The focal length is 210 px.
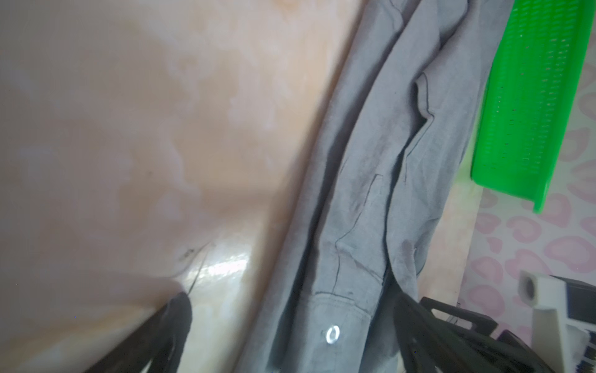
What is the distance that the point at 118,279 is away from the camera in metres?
0.080

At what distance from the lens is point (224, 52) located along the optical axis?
91 mm

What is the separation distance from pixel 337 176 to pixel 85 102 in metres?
0.116

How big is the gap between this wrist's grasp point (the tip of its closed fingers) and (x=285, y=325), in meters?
0.044

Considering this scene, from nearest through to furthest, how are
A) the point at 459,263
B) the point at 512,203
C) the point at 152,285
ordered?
the point at 152,285, the point at 459,263, the point at 512,203

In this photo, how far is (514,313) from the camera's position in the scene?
509mm

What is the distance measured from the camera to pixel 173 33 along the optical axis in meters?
0.079

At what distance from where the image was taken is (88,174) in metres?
0.070

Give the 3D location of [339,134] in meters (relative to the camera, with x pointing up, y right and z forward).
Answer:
(0.030, 0.031, 0.129)

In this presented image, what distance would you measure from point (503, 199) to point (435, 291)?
0.353 metres

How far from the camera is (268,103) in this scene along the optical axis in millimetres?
107

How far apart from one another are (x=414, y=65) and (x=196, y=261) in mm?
199

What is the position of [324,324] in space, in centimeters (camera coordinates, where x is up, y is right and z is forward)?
(-8.5, 2.2, 13.8)

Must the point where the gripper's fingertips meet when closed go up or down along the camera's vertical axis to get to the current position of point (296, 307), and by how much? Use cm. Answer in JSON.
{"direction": "down", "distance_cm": 1.9}

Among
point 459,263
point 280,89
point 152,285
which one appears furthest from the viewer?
point 459,263

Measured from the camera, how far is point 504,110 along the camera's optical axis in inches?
13.83

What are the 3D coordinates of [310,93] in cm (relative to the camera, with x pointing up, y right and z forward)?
(5.1, 1.2, 12.2)

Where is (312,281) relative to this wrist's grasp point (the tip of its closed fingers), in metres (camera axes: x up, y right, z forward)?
(-0.003, 0.014, 0.033)

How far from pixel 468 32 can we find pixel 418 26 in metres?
0.082

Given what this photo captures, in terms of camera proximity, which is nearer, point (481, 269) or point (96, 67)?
point (96, 67)

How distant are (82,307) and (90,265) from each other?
0.015 meters

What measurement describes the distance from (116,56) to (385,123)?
15.4 cm

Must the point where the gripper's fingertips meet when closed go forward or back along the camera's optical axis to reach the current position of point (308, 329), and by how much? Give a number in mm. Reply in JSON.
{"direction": "forward", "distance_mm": 32}

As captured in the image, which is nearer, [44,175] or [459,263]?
[44,175]

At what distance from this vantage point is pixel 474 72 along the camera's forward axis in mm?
213

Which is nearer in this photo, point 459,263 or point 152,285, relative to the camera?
point 152,285

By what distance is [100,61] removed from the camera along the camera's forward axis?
0.068 meters
